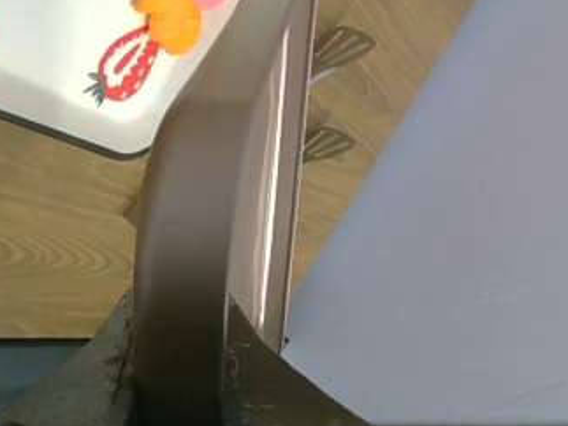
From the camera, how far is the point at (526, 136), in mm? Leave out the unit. 874
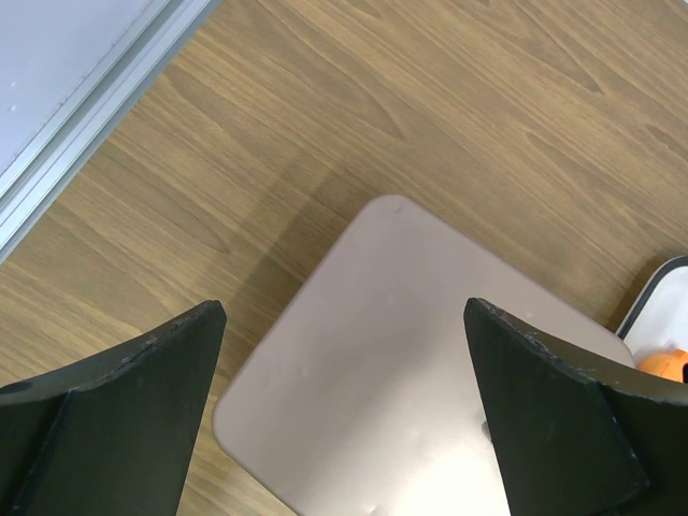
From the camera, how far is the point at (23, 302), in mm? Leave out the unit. 279
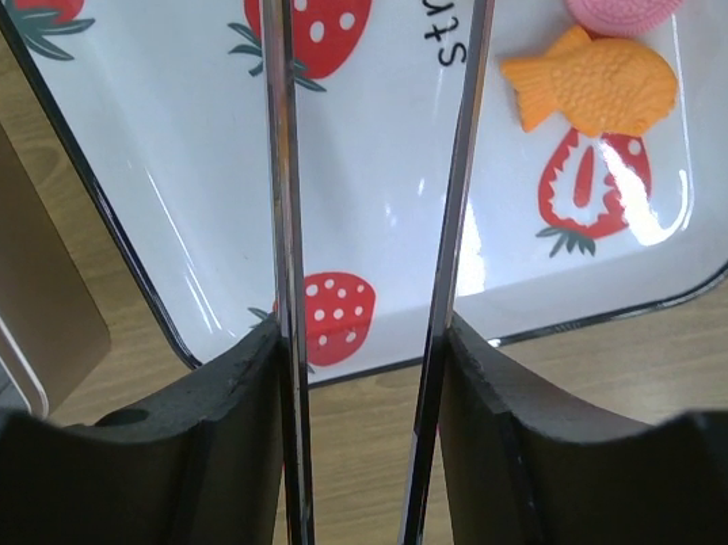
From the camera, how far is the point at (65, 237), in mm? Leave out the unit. 256
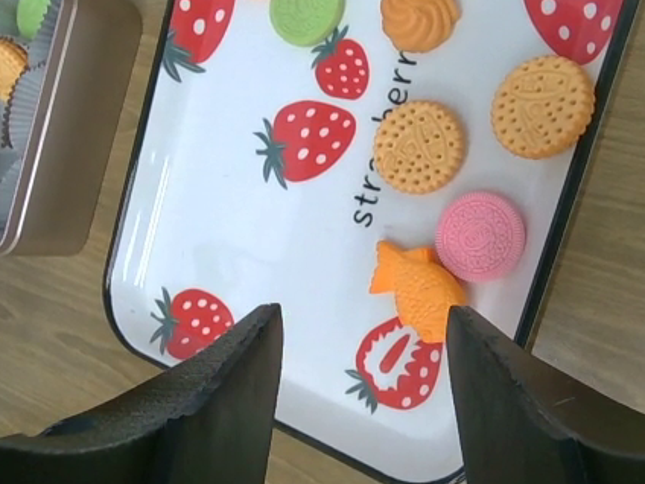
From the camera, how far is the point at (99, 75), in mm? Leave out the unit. 391
